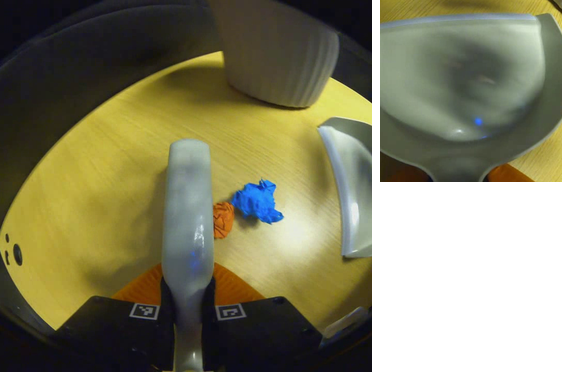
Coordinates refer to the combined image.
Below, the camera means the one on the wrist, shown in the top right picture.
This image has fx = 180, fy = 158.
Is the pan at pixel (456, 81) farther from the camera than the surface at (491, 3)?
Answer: no
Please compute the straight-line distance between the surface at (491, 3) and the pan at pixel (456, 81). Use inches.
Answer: around 5 in
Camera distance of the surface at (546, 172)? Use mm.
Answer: around 132 mm
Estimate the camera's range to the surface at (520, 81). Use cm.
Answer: around 15 cm
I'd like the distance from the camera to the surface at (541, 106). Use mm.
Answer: around 139 mm
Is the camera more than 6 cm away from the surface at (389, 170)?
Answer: yes
